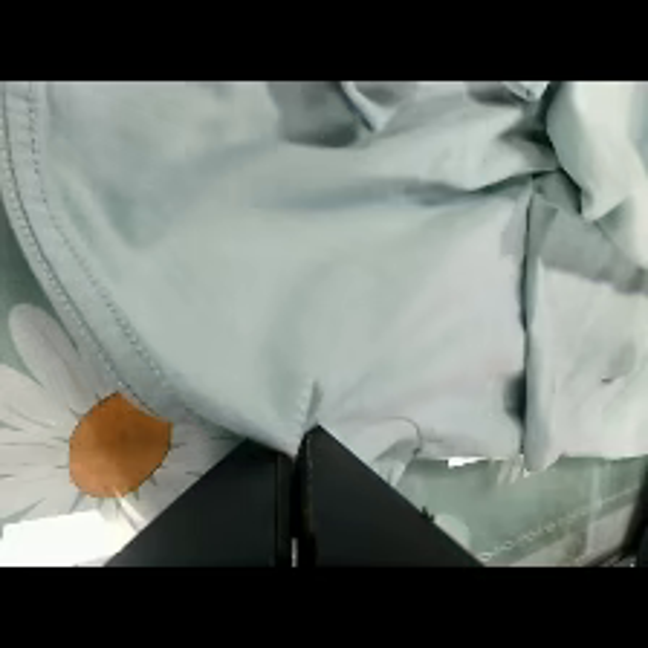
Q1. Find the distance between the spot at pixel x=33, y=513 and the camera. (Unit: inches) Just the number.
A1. 8.3

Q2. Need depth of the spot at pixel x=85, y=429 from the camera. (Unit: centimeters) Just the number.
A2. 21.5

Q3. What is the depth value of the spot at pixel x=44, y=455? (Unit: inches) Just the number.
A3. 8.2

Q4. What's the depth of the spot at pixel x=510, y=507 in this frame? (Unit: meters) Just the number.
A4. 0.464

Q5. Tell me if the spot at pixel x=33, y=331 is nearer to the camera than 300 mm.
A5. Yep

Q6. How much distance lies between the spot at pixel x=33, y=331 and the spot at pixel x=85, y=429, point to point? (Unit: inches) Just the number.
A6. 1.5

